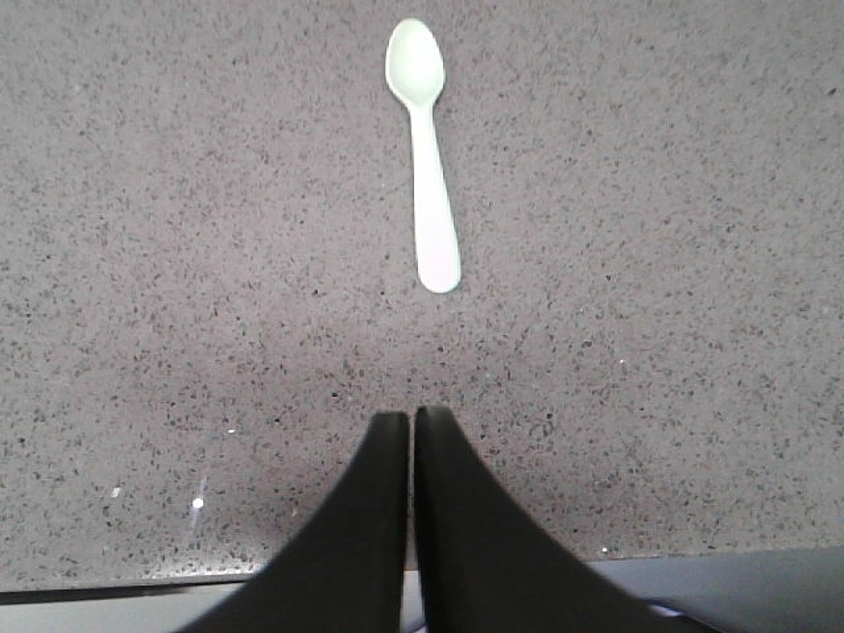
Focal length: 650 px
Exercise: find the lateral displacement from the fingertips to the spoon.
0.8 cm to the right, approximately.
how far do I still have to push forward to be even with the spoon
27.3 cm forward.
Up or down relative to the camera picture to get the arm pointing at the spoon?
It has to go up to point at the spoon.
